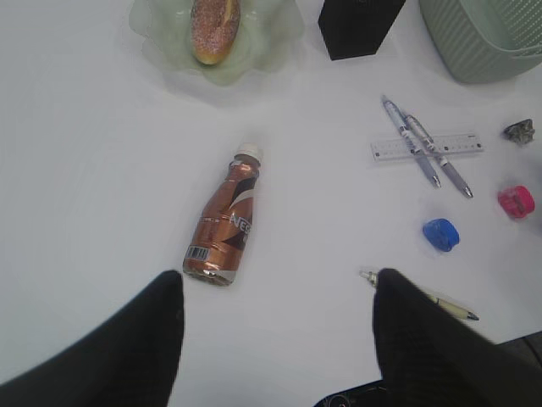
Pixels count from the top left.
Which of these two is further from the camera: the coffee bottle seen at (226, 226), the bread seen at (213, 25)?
bread
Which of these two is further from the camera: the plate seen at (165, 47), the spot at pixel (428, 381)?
plate seen at (165, 47)
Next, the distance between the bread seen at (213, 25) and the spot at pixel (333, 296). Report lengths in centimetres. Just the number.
36.4
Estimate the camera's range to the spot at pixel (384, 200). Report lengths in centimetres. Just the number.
54.0
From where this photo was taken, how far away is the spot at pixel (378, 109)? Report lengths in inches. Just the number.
23.2
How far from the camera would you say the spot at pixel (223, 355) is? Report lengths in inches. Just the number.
17.5
